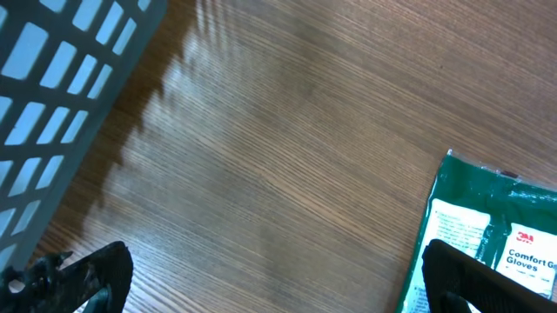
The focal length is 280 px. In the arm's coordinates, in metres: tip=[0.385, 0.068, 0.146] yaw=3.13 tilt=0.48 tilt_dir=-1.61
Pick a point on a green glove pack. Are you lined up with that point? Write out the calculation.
Green glove pack: pixel (490, 214)
Spot straight below the gripper: (275, 198)
Gap right in the picture ≈ 0.192 m
Gap up in the picture ≈ -0.012 m
Picture right, in the arm's axes = (cos(yaw), sin(yaw)) = (cos(3.13), sin(3.13)) = (-1.000, 0.012)
Picture up, in the arm's axes = (-sin(yaw), cos(yaw)) = (-0.012, -1.000)
Move = gap right × picture right + gap up × picture up = 0.192 × (-1.000, 0.012) + (-0.012) × (-0.012, -1.000) = (-0.192, 0.014) m
Goal = tip + move = (0.385, 0.068) + (-0.192, 0.014) = (0.193, 0.082) m
Distance to move = √((-0.192)² + 0.014²) = 0.193 m
Lined up (within 0.02 m)? 0.193 ≥ 0.02, so no
